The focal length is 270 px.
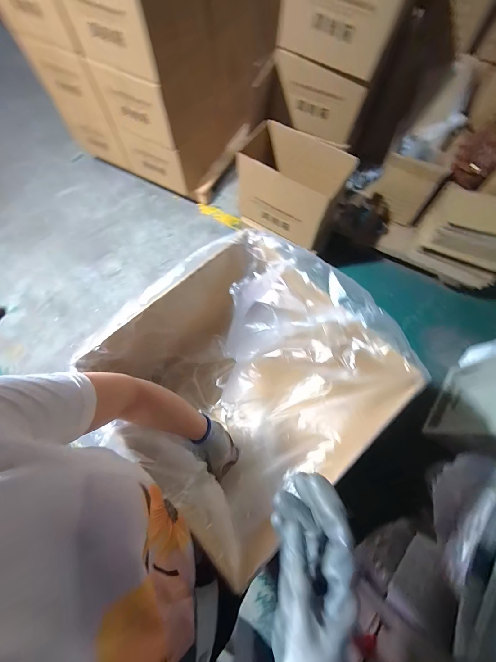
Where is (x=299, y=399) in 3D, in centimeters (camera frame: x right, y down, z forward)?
(9.0, 12.0, 47.8)

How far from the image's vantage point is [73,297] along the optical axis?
5.348 feet

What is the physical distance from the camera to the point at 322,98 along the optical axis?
126.0 centimetres

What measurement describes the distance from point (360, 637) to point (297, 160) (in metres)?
1.744

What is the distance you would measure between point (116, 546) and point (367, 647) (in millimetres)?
1011

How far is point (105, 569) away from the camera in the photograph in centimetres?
20.3

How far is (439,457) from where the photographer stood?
42.71 inches

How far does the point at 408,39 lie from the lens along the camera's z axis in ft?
4.301

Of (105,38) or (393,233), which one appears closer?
(105,38)

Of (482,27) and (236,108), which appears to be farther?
(236,108)

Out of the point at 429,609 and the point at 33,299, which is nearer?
the point at 429,609

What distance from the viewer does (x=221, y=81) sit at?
4.746ft

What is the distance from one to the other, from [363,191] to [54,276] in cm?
190.3

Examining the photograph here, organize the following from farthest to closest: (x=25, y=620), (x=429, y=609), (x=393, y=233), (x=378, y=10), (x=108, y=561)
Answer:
(x=393, y=233) → (x=378, y=10) → (x=429, y=609) → (x=108, y=561) → (x=25, y=620)

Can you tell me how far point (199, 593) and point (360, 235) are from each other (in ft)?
5.354

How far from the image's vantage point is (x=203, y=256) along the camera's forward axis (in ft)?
1.733

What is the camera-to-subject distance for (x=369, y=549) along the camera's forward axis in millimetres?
1040

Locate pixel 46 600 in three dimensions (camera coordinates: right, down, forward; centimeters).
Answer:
(-12.4, 16.5, 16.6)

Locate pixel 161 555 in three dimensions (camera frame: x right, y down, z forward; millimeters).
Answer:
(-98, 255, 307)

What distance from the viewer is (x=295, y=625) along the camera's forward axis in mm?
193

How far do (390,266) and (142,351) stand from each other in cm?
150.6

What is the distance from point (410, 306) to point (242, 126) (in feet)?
4.953

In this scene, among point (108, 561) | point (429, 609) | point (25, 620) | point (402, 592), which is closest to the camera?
point (25, 620)
